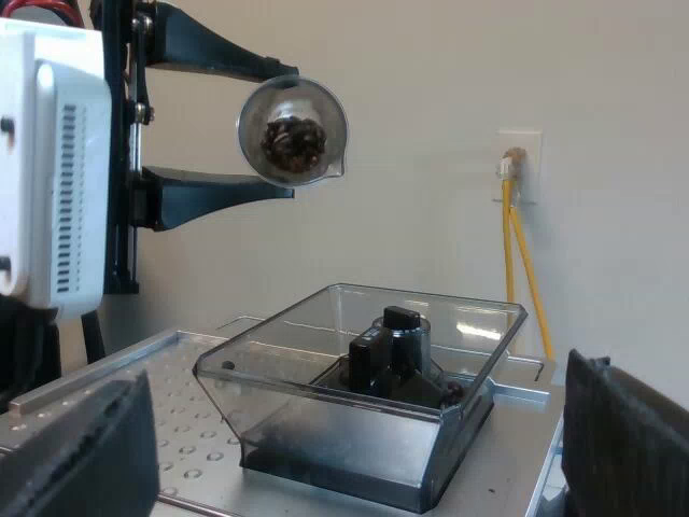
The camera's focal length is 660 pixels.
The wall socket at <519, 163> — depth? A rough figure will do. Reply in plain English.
Along the camera's viewing axis, the wall socket at <519, 163> is 116 cm out.
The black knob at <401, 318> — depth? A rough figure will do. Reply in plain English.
Along the camera's viewing axis, the black knob at <401, 318> is 59 cm out.
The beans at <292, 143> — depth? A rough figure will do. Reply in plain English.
Along the camera's viewing axis, the beans at <292, 143> is 34 cm out.
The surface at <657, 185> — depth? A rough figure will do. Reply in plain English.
Along the camera's viewing axis, the surface at <657, 185> is 107 cm out.
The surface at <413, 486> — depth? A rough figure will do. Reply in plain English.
Along the camera's viewing axis, the surface at <413, 486> is 47 cm out.
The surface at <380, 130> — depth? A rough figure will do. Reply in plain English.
Along the camera's viewing axis, the surface at <380, 130> is 126 cm out.
